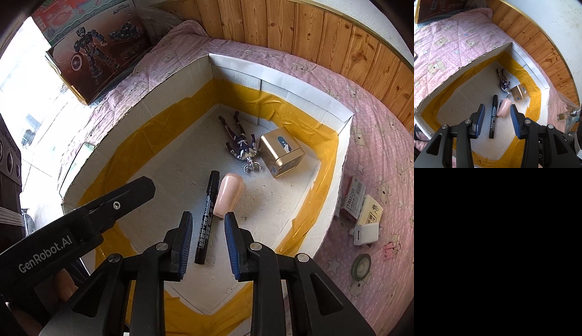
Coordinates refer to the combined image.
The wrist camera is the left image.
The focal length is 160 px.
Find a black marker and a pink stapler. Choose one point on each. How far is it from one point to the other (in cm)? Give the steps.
Black marker: at (208, 214), depth ≈ 21.0 cm
Pink stapler: at (229, 196), depth ≈ 19.0 cm
Offset in the image plane ≈ 3.7 cm
Depth offset = 21.0 − 19.0 = 2.0 cm
Distance = √(offset in the image plane² + depth offset²) = √(3.7² + 2.0²) = 4.2 cm
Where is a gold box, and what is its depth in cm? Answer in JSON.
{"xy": [280, 153], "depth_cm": 19.0}
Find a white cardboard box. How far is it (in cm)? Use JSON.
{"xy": [279, 75], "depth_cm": 15.4}
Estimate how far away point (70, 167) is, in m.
0.335
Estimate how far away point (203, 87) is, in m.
0.229
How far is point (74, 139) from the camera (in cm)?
38.8
